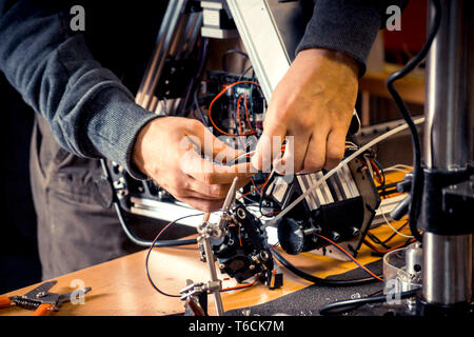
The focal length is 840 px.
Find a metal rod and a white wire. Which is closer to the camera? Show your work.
Metal rod: at (213, 274), depth ≈ 82.4 cm
White wire: at (339, 167), depth ≈ 97.3 cm
Comparison: 82.4 < 97.3
Closer: metal rod
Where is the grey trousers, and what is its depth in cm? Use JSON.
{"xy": [72, 207], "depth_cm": 141.9}
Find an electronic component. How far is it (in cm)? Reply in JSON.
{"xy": [327, 210], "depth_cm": 101.0}
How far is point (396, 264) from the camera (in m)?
0.92
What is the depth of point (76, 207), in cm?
141.4
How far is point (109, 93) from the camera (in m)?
1.07
